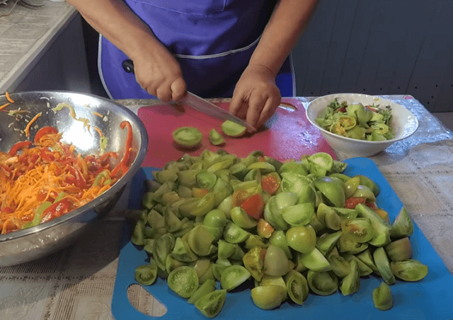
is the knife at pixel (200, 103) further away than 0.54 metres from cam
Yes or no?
Yes
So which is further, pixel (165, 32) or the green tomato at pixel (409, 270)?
Pixel (165, 32)
